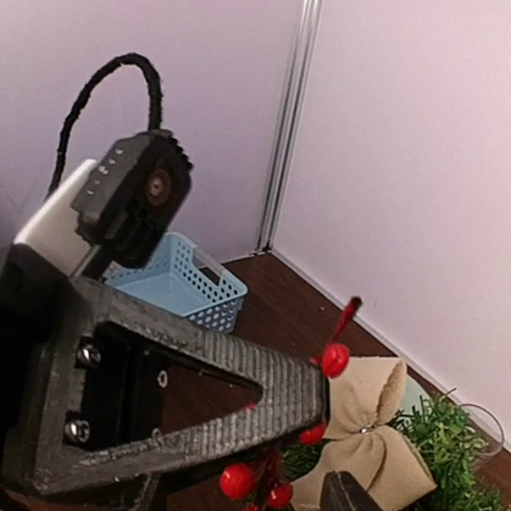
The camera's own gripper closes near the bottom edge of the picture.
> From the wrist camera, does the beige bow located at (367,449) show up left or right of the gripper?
Right.
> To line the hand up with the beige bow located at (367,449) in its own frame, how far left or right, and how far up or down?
6.6 centimeters to the right; 7.5 centimeters down.
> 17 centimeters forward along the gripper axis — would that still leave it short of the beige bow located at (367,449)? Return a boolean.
False
